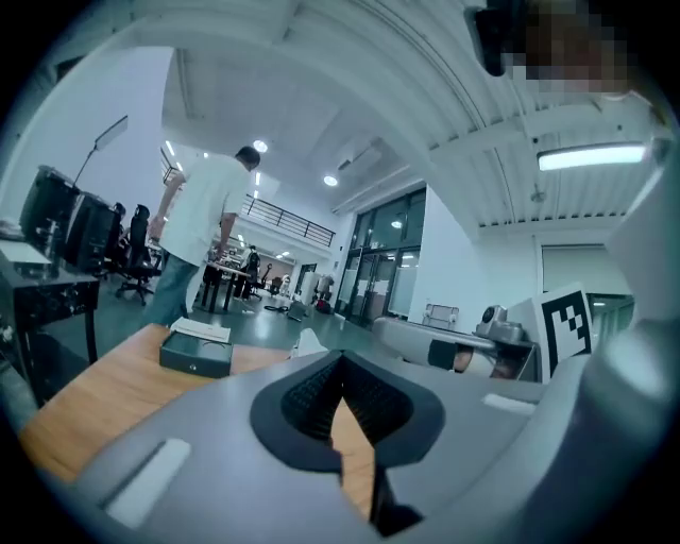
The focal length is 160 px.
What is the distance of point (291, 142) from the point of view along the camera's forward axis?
4.383 m

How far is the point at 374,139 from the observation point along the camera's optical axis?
374.0cm

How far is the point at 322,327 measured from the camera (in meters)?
3.571

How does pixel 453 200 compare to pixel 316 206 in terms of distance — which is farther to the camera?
pixel 316 206

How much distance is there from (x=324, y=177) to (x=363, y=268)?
3.735 m

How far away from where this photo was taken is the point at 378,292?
15.100 feet

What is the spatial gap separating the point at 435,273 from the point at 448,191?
179.9 centimetres

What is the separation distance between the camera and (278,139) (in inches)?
168.40

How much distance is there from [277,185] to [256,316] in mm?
5608

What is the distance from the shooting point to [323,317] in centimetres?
474.4

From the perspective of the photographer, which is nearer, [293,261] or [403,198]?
[403,198]

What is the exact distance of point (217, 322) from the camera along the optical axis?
1884 mm

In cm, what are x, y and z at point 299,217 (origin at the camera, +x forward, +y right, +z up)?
(650.1, -170.1, 229.6)

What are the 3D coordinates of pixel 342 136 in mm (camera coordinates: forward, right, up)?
(3953, 103, 4027)

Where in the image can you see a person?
(203, 228)

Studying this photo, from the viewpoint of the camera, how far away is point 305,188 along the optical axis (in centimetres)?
642.5

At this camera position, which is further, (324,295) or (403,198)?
(324,295)

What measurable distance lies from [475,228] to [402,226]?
8.044 feet
